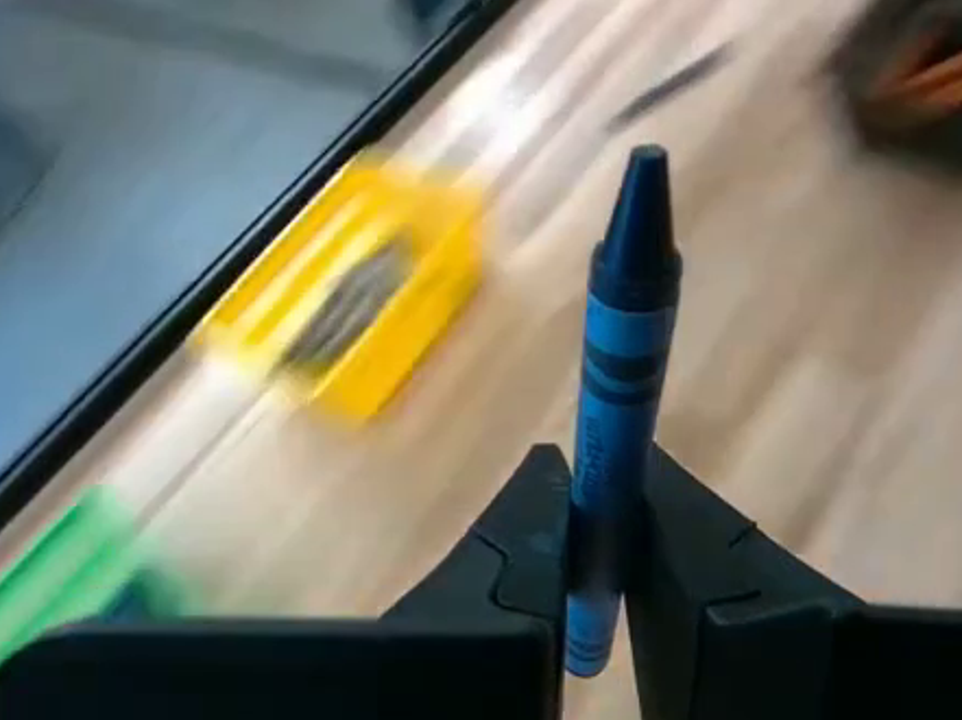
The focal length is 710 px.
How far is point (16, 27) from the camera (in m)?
3.603
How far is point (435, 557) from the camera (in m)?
0.344
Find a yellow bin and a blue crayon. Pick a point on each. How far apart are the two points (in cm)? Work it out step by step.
Yellow bin: pixel (382, 201), depth ≈ 45.8 cm
Blue crayon: pixel (635, 262), depth ≈ 6.5 cm
Offset in the image plane ≈ 13.7 cm
Depth offset = 45.8 - 6.5 = 39.3 cm
Total distance = sqrt(offset in the image plane^2 + depth offset^2) = sqrt(13.7^2 + 39.3^2) = 41.6 cm
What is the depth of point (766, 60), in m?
0.475
